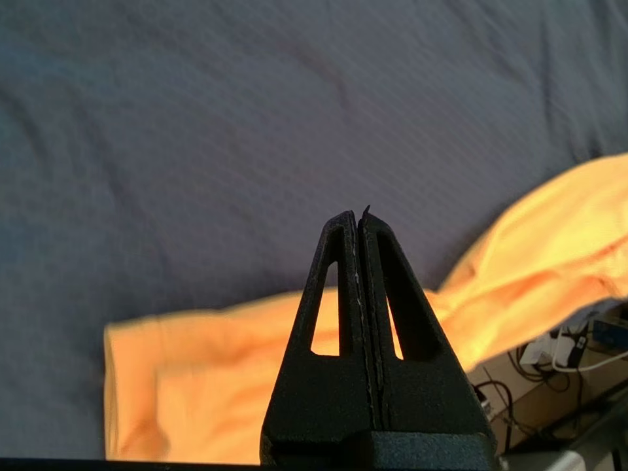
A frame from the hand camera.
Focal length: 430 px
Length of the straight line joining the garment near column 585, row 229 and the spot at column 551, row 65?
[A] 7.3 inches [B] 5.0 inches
B

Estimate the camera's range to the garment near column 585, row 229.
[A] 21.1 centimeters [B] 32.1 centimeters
B

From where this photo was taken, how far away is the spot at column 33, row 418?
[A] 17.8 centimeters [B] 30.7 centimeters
A

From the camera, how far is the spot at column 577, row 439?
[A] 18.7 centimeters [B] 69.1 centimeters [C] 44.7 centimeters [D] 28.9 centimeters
C

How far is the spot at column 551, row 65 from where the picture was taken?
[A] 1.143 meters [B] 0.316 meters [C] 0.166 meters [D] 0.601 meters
B

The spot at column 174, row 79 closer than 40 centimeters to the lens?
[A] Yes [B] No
A

